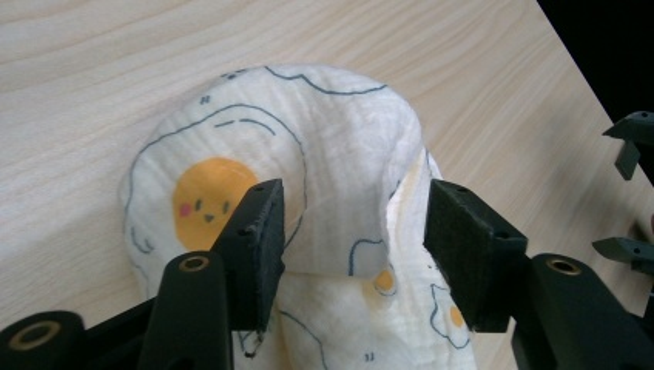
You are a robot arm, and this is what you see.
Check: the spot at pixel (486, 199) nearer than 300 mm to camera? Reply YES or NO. YES.
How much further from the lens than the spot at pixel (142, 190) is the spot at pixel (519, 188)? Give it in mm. Approx. 129 mm.
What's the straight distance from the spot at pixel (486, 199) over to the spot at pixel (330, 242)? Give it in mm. Approx. 155 mm.
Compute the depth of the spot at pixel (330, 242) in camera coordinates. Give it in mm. Approx. 105 mm.
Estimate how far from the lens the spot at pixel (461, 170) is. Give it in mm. Approx. 216 mm.
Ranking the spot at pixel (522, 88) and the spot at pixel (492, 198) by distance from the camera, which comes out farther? The spot at pixel (522, 88).
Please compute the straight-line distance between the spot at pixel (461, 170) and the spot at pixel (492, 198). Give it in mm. Approx. 31 mm.
